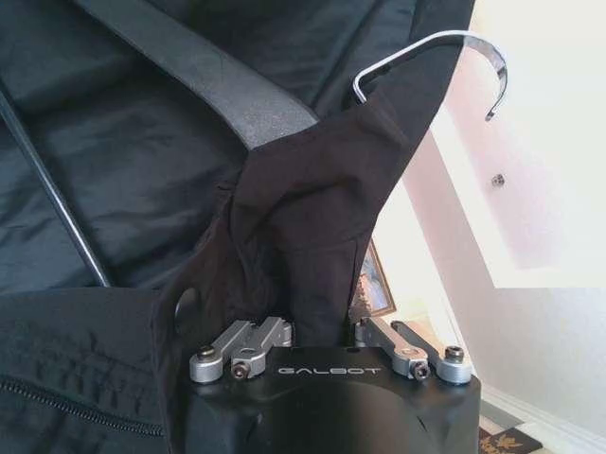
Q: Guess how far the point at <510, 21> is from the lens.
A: approx. 203 centimeters
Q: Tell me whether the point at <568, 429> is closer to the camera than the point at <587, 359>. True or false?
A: false
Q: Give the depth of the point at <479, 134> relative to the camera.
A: approx. 259 centimeters
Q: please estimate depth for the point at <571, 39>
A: approx. 173 centimeters
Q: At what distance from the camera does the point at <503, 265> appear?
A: approx. 278 centimeters
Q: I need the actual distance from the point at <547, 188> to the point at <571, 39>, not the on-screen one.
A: approx. 80 centimeters
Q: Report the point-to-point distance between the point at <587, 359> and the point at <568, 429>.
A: approx. 67 centimeters
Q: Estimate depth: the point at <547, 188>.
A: approx. 215 centimeters
